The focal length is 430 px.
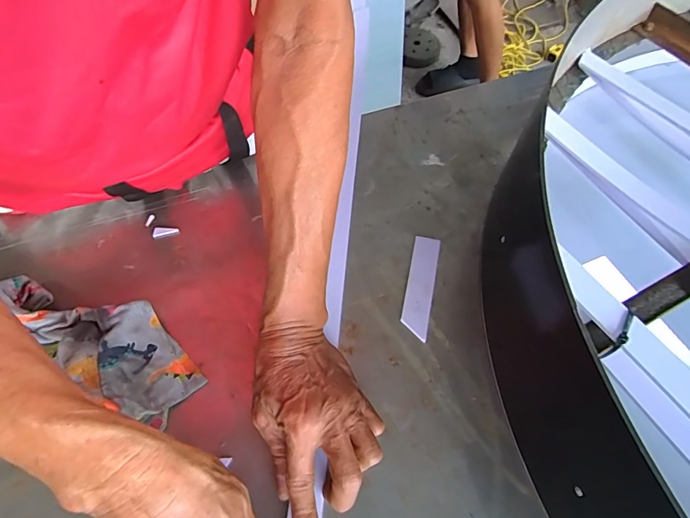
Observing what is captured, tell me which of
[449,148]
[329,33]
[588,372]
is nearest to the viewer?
[329,33]

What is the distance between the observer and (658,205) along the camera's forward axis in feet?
1.198

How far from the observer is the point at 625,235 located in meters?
0.474

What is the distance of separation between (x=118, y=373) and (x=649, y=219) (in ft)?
1.562

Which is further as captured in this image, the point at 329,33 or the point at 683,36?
the point at 683,36

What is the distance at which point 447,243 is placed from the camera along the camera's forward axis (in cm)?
46.6

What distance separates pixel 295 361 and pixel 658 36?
22.40 inches

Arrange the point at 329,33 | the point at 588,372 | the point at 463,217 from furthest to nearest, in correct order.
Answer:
the point at 463,217, the point at 588,372, the point at 329,33

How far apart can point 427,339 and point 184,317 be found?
0.781ft

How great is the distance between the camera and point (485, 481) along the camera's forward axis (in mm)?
347

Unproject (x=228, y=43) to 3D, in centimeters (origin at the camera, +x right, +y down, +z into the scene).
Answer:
(-9.6, -17.8, 35.2)

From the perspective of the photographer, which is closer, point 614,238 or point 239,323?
point 239,323

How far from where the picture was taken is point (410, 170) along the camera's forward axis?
1.706ft

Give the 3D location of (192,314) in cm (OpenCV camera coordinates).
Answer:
(-15.1, 5.5, 42.2)

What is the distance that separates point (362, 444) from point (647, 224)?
312mm

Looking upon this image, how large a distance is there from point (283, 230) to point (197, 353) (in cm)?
15.8

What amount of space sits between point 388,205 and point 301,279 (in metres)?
0.191

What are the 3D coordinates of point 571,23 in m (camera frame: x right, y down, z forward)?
(1.018, -1.057, 1.901)

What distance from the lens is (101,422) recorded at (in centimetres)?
24.1

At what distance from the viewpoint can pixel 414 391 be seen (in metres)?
0.381

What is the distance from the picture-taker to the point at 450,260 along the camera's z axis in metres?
0.451

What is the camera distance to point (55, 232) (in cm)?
48.2
